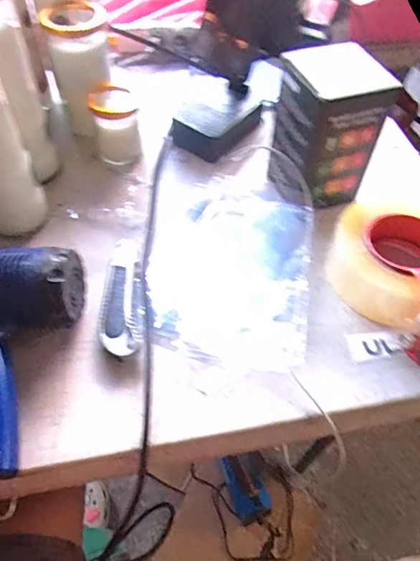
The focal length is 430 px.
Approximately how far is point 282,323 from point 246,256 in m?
0.089

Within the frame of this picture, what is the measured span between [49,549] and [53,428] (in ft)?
0.597

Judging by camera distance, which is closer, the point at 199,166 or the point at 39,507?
the point at 39,507

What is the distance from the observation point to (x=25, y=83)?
488 millimetres

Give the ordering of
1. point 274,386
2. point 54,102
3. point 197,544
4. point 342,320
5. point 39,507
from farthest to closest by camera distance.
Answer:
point 197,544 > point 54,102 > point 39,507 > point 342,320 > point 274,386

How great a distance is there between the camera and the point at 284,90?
1.450 feet

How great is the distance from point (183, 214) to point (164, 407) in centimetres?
22.8

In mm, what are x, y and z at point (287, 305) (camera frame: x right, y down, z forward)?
(75, 24, 409)

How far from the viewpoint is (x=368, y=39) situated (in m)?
0.780

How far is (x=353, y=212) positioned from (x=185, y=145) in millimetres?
244

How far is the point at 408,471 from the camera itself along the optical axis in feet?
3.494

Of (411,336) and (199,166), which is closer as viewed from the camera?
(411,336)

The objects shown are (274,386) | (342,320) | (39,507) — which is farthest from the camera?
(39,507)

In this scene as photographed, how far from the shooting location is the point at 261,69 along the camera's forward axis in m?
0.566

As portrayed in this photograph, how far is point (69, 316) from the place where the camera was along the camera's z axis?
361mm

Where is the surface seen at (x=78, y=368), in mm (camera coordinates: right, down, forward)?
(-116, 77, 375)

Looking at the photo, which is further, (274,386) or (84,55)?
(84,55)

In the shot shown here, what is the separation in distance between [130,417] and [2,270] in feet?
0.520

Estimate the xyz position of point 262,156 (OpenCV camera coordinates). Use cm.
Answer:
(7.0, -16.5, 56.8)

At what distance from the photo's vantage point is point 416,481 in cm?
104.8

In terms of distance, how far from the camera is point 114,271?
0.430 meters

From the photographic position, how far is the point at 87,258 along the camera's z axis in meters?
0.448

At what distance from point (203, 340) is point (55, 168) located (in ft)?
0.977
